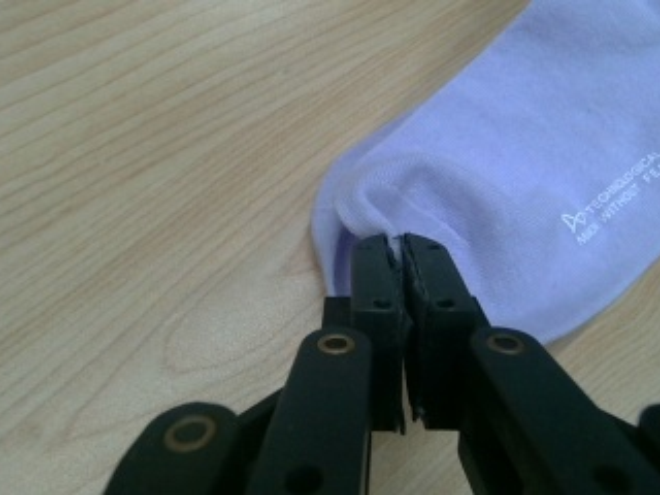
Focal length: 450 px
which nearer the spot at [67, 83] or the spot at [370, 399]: the spot at [370, 399]
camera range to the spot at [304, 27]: 6.8 inches
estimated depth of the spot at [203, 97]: 6.2 inches
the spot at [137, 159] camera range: 5.8 inches
